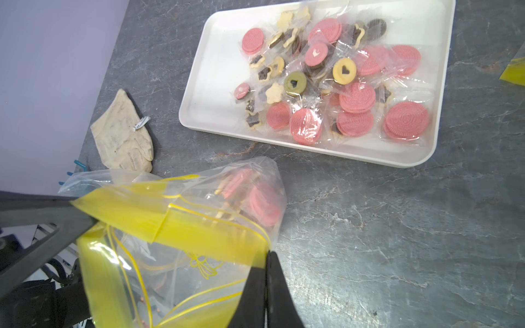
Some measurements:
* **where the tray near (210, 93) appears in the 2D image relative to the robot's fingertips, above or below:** above
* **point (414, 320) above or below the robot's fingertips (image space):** below
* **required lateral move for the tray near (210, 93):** left
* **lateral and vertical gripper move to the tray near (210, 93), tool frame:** left 10.7 centimetres, then up 3.5 centimetres
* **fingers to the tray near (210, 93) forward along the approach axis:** 31.0 centimetres
